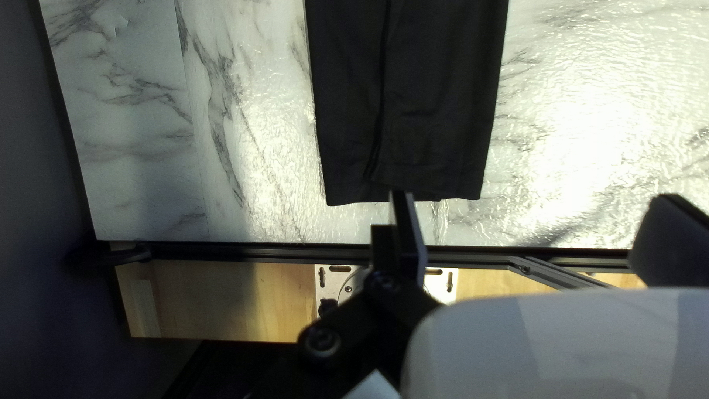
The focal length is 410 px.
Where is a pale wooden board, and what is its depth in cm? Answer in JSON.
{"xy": [232, 301], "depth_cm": 57.4}
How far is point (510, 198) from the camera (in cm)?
48.3
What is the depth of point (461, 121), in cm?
45.2
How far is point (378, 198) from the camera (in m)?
0.485
